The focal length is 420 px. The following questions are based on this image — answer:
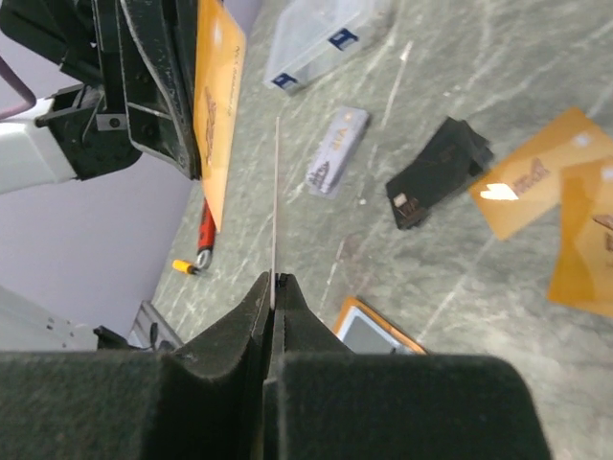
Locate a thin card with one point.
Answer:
[275,192]

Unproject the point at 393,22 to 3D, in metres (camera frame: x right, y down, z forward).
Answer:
(0.097, -0.232, 0.466)

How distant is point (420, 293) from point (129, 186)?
2.155 feet

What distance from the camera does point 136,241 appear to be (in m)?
0.82

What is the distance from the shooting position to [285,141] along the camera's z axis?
1.897ft

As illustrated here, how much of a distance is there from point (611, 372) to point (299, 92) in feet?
1.61

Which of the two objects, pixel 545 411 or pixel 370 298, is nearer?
pixel 545 411

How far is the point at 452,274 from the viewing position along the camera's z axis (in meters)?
0.30

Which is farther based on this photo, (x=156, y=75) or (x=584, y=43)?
(x=584, y=43)

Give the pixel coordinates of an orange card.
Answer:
(215, 96)

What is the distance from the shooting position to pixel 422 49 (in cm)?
41.1

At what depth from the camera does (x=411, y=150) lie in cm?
37.9

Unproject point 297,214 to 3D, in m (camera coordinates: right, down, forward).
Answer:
(-0.011, -0.019, 0.494)

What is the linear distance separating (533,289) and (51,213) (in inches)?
30.24

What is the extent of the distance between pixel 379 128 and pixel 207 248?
0.35m

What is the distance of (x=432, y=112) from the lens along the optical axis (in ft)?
1.22

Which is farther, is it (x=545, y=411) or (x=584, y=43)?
(x=584, y=43)

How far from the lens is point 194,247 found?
727mm

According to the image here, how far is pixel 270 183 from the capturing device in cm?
57.2
